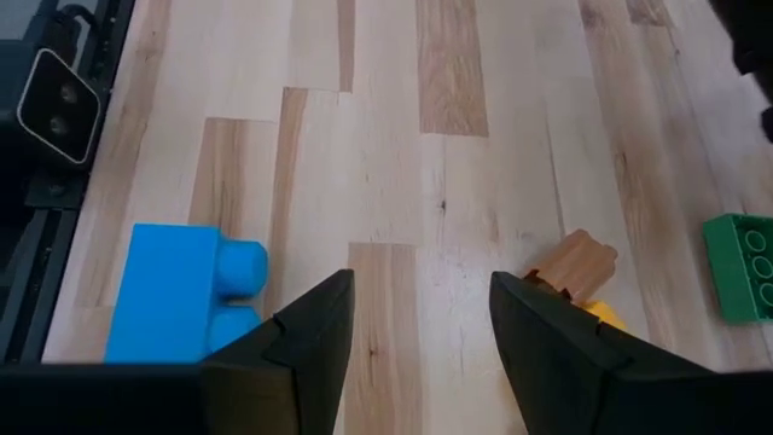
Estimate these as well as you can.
Would light from a torch held at the brown block at (575, 267) have to travel left or right across the picture to reach the chunky blue plastic block at (195, 267)?
Answer:
left
Would a gripper entering from the left border of the photo reach the brown block at (575, 267) sooner than one entering from the right border?
Answer:
no
